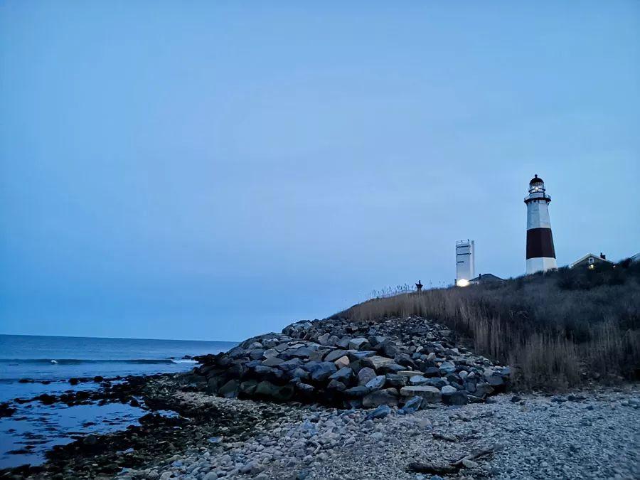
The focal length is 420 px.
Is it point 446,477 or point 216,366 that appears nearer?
point 446,477

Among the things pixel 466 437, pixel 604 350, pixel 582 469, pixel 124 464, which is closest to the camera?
pixel 582 469

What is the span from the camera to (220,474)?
5641mm

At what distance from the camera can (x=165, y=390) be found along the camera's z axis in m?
15.1

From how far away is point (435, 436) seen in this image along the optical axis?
5.54 meters

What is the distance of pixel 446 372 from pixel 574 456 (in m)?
4.57

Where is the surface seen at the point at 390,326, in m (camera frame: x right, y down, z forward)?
(2.28, 2.82, 13.64)

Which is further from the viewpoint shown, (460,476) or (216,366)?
(216,366)

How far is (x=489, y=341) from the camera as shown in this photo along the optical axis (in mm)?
10539

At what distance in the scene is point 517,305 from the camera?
1266 cm

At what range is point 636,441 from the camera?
4594 mm

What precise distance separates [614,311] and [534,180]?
21.5m

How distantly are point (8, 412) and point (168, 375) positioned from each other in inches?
386

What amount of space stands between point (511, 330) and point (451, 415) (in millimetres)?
5381

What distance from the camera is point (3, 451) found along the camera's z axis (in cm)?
828

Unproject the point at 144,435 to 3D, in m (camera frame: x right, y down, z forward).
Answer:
(-3.55, 3.97, 8.50)

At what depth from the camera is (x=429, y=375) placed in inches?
345

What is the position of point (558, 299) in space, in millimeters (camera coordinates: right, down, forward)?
(7608, 1905, 13367)

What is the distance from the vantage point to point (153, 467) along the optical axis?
21.2 feet

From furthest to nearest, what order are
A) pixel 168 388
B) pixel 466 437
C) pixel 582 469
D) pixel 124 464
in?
pixel 168 388 > pixel 124 464 > pixel 466 437 > pixel 582 469

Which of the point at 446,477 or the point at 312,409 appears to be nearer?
the point at 446,477

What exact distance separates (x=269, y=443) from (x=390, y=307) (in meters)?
9.61

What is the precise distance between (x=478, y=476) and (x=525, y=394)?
405cm
